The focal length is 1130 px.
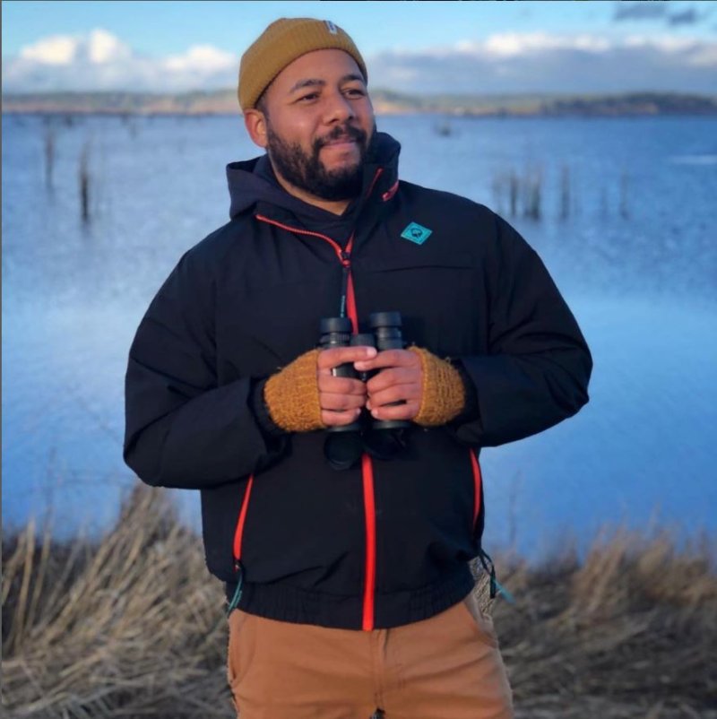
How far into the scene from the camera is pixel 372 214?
209 cm

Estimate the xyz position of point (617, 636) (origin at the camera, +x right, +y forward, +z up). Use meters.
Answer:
(1.00, 4.34, -1.06)

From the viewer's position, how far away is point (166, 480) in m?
2.02

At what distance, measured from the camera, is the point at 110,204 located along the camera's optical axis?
56.2 feet

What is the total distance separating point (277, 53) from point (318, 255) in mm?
404

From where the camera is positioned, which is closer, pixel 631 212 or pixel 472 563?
pixel 472 563

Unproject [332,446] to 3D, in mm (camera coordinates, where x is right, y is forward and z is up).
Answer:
(-43, 1916, -148)

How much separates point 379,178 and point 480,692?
95 cm

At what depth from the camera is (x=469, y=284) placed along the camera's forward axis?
2.05m

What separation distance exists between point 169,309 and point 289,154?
1.20ft

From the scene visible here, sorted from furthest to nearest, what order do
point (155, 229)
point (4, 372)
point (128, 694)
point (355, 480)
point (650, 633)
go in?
point (155, 229)
point (4, 372)
point (650, 633)
point (128, 694)
point (355, 480)

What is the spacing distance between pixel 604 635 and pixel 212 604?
152cm

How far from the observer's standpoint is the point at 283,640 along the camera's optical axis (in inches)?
79.0

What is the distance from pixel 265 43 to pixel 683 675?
295 centimetres

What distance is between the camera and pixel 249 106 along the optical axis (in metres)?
2.25

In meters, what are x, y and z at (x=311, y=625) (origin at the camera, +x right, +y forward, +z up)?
(-0.08, 1.99, -0.47)

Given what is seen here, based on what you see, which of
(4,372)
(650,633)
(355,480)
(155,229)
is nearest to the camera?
(355,480)

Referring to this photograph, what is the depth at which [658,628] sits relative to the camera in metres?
4.50

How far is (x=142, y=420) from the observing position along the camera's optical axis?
2021 millimetres

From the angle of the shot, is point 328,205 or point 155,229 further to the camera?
point 155,229

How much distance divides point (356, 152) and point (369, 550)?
719 millimetres

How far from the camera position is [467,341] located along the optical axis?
2078 millimetres

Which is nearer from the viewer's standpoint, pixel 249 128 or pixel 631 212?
pixel 249 128
